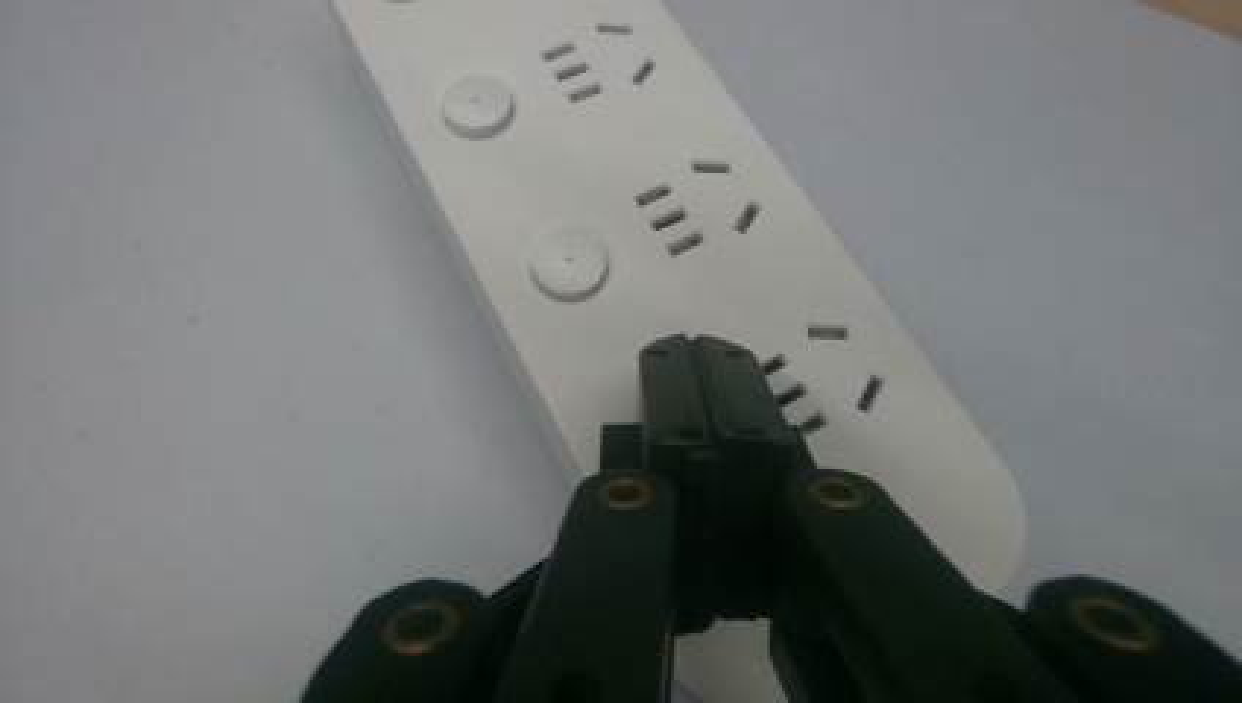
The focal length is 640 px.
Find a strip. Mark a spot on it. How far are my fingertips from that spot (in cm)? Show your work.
Where the fingertips would meet: pixel (670, 388), depth ≈ 11.2 cm
Strip: pixel (689, 221), depth ≈ 12.5 cm
Forward = object depth - fingertip depth = 12.5 - 11.2 = 1.3 cm
Right of the fingertips ≈ 0.5 cm
Down from the fingertips ≈ -3.2 cm
Straight-line distance = sqrt(forward^2 + right^2 + down^2) = sqrt(1.3^2 + 0.5^2 + (-3.2)^2) = 3.5 cm
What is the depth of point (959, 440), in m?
0.114
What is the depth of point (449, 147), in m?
0.128
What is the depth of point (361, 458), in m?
0.137
